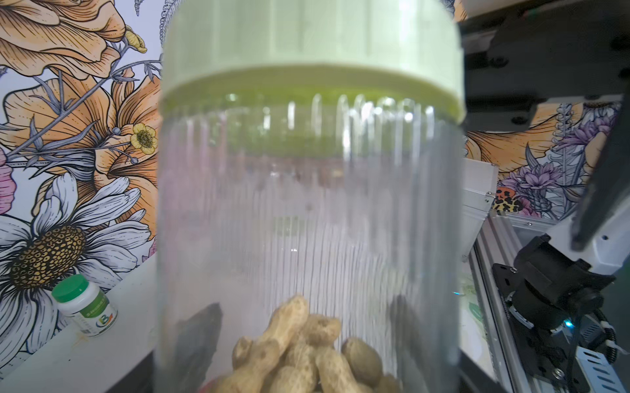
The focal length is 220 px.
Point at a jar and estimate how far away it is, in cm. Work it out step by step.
Pixel: (84, 305)
Edges: (62, 280), (105, 330)
Size in pixels = sqrt((105 - 62)**2 + (330 - 280)**2) = 66 px
True size ~ 10.9 cm
Distance from the camera = focal length * true size / size in pixels = 220 * 10.9 / 66 = 36.3 cm
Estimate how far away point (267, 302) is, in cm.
7.5
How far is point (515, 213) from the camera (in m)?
0.62
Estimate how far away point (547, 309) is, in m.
0.34
